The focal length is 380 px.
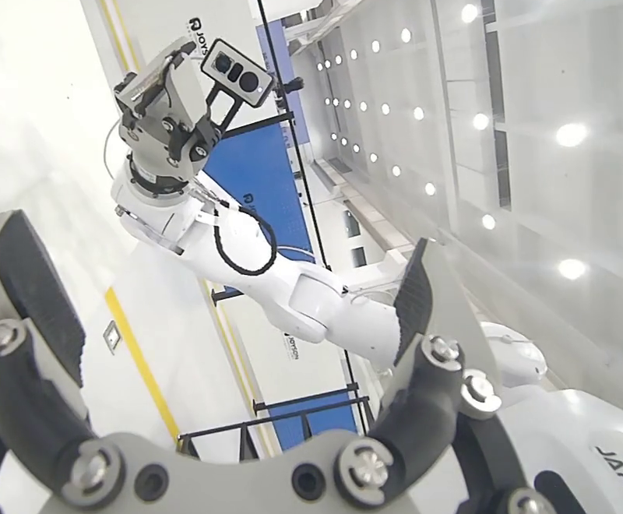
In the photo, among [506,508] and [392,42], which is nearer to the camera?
[506,508]

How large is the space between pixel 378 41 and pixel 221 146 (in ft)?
14.155

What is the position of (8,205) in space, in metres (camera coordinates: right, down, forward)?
(-0.283, -0.046, 0.300)

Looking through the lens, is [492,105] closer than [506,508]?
No

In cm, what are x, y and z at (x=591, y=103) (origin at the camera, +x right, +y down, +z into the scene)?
(261.6, -143.7, 373.2)

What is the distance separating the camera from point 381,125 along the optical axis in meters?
6.689

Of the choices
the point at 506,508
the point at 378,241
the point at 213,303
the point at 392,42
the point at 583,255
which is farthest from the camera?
the point at 378,241

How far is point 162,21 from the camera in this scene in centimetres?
242.4

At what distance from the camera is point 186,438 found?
2101mm

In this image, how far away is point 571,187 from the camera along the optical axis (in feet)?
13.849

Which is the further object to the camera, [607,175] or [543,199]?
[543,199]

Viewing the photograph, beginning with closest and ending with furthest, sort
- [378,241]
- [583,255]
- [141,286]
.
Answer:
[141,286] → [583,255] → [378,241]

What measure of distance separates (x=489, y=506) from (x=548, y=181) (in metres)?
5.112

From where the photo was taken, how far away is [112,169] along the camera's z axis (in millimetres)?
559

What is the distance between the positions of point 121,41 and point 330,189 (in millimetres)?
4779

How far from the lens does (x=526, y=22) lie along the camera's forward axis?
154.29 inches

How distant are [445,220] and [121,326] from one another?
211.60 inches

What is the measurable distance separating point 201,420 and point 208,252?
255.7cm

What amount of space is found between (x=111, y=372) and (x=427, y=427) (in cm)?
180.4

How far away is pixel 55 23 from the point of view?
431 millimetres

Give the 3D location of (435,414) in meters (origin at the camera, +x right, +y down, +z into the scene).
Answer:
(0.023, 0.029, 0.076)

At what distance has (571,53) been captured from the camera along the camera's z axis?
3701mm

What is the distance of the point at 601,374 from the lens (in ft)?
15.253
